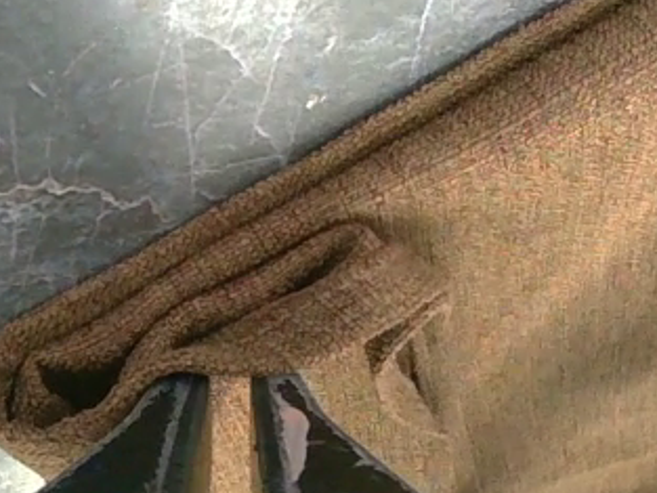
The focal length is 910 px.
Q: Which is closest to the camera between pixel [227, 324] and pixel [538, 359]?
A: Pixel [227, 324]
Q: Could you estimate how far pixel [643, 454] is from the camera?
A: 0.29 m
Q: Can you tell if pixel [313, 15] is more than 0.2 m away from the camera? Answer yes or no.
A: No
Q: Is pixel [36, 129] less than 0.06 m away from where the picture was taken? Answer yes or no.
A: No
